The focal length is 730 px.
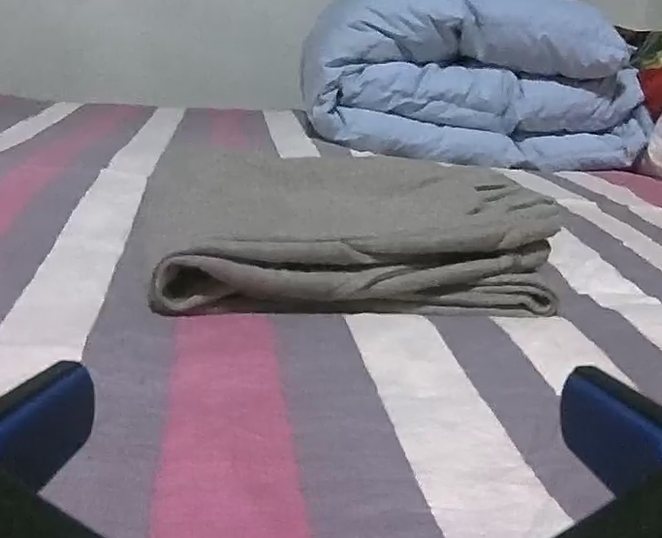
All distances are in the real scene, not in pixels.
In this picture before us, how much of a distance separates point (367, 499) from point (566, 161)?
3.005 ft

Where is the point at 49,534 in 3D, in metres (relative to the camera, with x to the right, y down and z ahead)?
(-0.028, 0.027, 0.066)

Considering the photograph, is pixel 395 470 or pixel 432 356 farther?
pixel 432 356

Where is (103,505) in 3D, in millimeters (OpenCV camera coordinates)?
(-82, 87, 245)

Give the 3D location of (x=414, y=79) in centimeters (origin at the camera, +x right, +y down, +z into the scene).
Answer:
(12.4, -27.8, 103.8)

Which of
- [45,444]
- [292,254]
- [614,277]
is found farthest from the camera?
[614,277]

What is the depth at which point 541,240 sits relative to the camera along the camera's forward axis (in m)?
0.536

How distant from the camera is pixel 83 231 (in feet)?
1.863

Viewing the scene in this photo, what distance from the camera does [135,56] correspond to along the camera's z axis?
1.793m

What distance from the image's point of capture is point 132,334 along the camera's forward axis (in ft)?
1.301

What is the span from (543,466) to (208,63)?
1.713 m

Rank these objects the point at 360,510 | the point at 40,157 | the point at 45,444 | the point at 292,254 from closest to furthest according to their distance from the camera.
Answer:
the point at 45,444, the point at 360,510, the point at 292,254, the point at 40,157

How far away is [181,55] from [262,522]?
5.703 ft

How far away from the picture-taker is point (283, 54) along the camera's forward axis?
188.0cm

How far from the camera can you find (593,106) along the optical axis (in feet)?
3.548

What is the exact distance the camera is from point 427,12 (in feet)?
3.307

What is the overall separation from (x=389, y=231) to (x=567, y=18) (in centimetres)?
73.3

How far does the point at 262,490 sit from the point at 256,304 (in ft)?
0.623

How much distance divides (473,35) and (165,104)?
105.3cm

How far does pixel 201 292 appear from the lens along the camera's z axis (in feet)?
1.431

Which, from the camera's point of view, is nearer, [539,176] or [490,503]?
[490,503]

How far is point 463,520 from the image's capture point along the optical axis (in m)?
0.264

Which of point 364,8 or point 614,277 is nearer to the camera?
point 614,277
